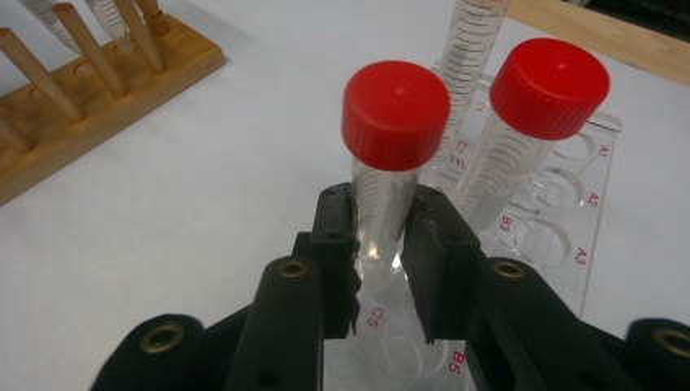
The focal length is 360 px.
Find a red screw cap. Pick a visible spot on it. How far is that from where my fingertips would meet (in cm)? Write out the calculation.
Where the fingertips would meet: at (372, 216), depth ~ 11.2 cm
Red screw cap: at (396, 101), depth ~ 5.2 cm
Forward = object depth - fingertip depth = 5.2 - 11.2 = -6.0 cm
Right of the fingertips ~ -0.1 cm
Down from the fingertips ~ -2.0 cm
Distance = sqrt(forward**2 + right**2 + down**2) = sqrt((-6.0)**2 + (-0.1)**2 + (-2.0)**2) = 6.3 cm
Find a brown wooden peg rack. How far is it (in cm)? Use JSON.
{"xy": [82, 101], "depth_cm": 22.4}
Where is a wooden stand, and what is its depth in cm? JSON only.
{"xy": [192, 57], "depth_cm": 24.8}
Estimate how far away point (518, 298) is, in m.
0.062
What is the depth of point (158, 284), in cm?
17.7
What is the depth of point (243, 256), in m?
0.185
